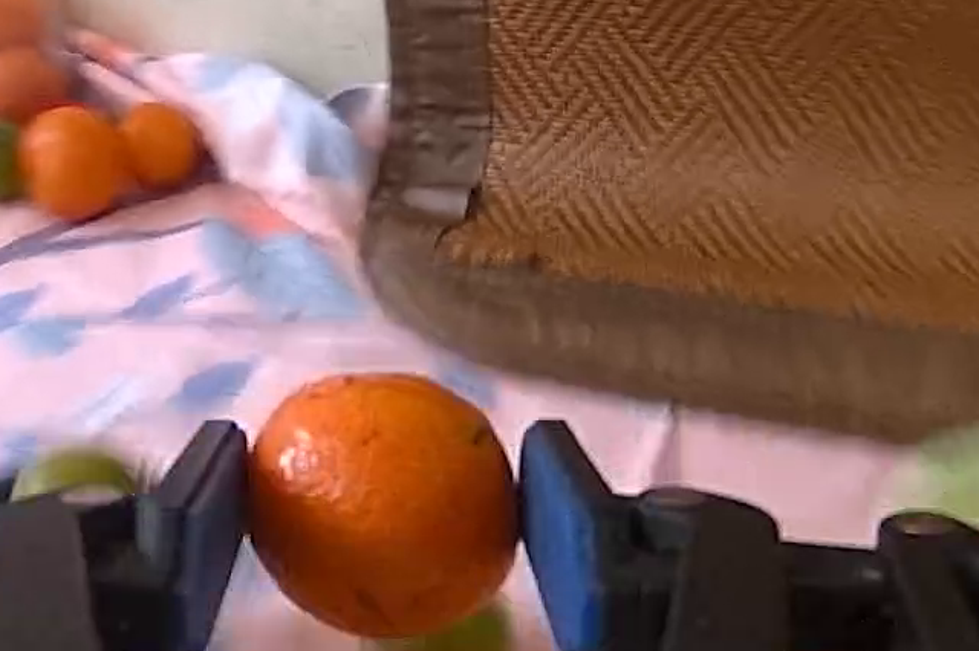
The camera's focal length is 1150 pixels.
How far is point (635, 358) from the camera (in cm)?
30.0
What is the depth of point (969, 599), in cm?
8.1
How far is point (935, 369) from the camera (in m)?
0.276
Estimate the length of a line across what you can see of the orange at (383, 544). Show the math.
Actual span ~ 3.2 cm
Edge pixels: (383, 375), (383, 638)
Apparent span = 638 - 375 = 263 px
